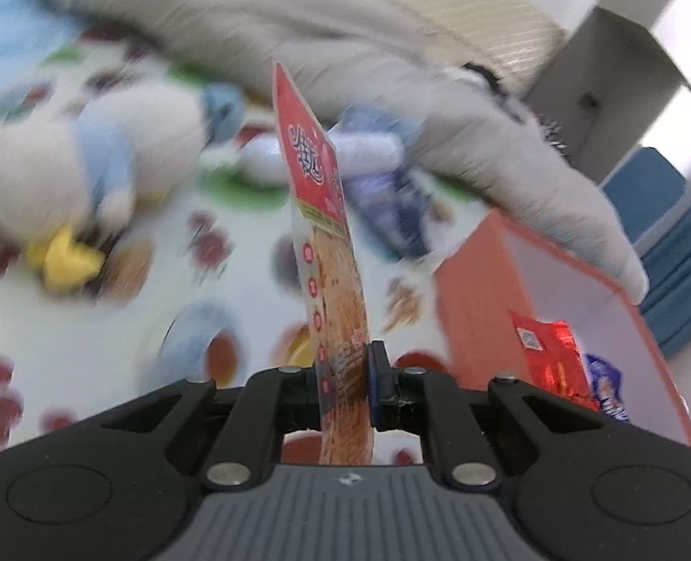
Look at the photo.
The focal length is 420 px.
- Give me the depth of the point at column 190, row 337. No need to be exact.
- 12 in
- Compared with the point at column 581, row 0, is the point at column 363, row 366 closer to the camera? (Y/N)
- Y
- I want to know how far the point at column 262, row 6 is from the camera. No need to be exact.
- 22 in
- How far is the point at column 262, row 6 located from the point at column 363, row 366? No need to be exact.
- 25 in
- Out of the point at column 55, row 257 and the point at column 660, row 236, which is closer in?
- The point at column 55, row 257
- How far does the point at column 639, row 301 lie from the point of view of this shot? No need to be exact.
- 35 in
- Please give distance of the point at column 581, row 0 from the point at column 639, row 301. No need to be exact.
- 65 in
